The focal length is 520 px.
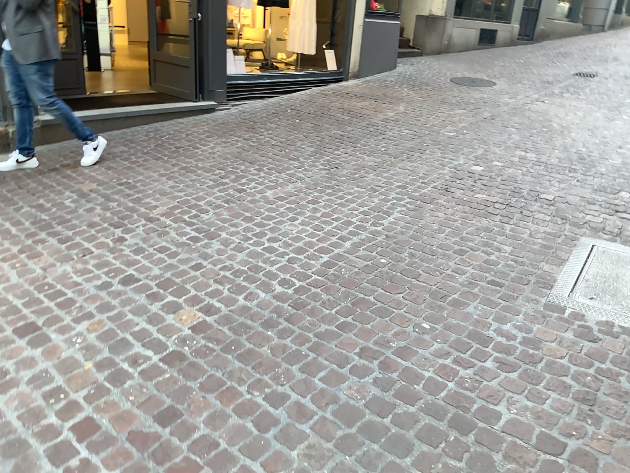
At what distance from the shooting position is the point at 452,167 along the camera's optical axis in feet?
14.9

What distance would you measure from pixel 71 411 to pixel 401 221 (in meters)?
2.30

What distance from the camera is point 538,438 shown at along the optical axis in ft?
5.88

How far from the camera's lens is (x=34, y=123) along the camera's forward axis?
424 centimetres

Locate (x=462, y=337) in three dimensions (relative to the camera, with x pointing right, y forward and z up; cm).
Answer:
(68, 232, -45)

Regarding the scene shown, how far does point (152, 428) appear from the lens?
1.83 m

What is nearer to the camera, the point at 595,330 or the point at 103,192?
the point at 595,330

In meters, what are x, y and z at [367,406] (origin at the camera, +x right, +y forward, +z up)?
(0.21, 1.94, -0.63)

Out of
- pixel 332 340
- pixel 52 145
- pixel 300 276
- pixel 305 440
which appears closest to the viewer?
pixel 305 440

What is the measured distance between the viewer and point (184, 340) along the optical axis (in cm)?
229

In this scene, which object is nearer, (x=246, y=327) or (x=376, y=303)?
(x=246, y=327)

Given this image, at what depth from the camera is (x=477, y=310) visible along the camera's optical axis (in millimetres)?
2523

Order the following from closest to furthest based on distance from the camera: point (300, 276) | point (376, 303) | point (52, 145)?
point (376, 303) → point (300, 276) → point (52, 145)

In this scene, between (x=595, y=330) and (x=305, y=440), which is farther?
(x=595, y=330)

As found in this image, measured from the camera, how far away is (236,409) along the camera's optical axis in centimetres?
192

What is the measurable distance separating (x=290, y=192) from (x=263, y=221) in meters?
0.57

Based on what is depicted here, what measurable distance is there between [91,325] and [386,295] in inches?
55.8

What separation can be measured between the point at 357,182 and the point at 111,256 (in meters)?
2.00

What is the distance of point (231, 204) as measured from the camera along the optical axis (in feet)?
12.1

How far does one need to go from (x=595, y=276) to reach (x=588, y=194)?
4.38 ft

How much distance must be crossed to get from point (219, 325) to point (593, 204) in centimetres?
291

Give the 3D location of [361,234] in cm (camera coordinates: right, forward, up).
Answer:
(33, 332, 2)

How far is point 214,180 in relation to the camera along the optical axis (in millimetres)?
4133
